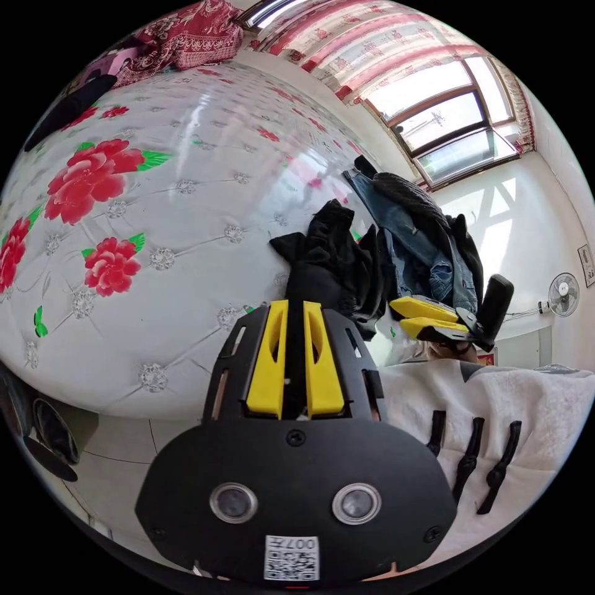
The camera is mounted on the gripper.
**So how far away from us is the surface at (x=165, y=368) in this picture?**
0.142m

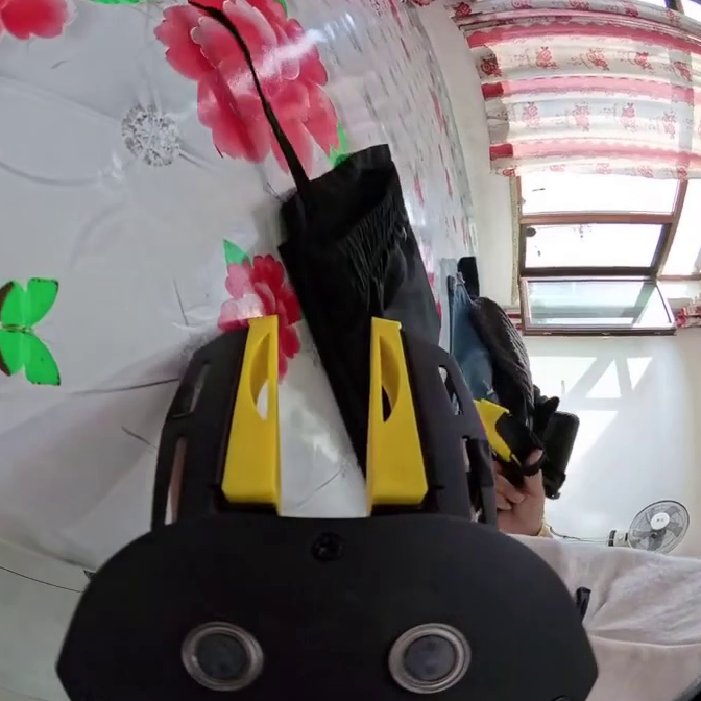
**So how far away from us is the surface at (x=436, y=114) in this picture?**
1.011m

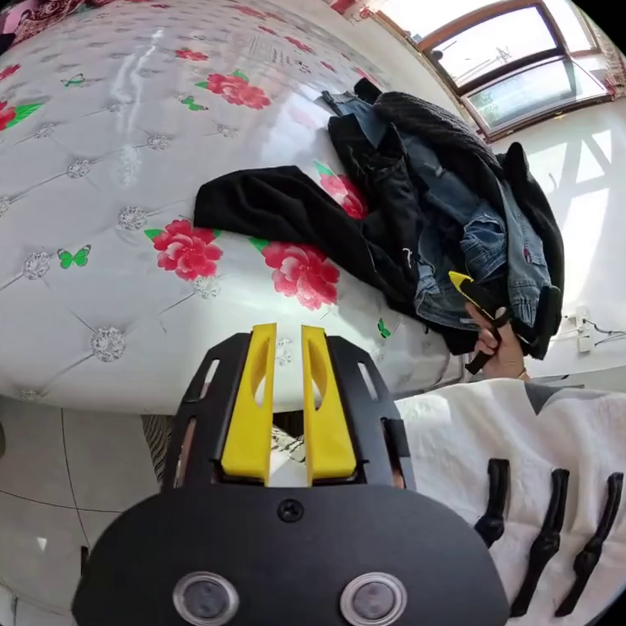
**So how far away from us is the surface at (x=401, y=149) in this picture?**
0.473m

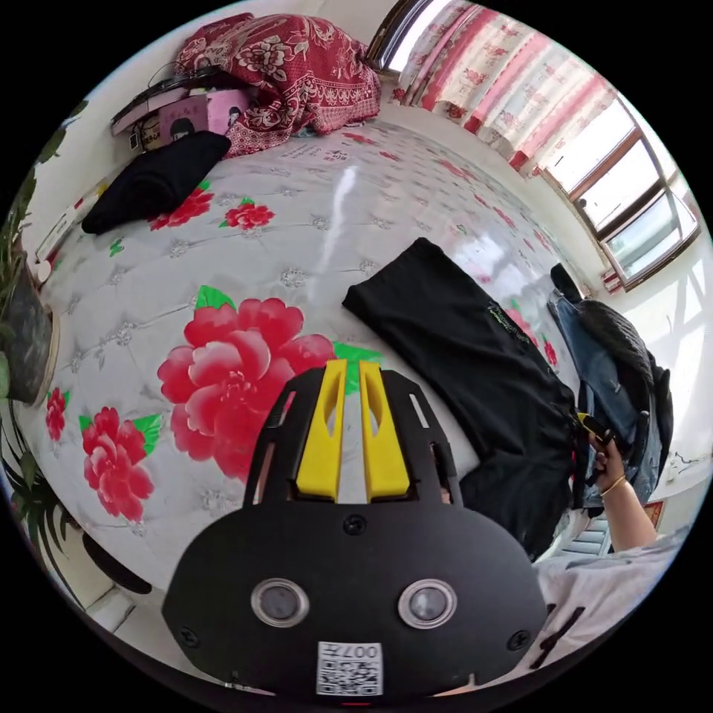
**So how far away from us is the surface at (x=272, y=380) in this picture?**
0.203m

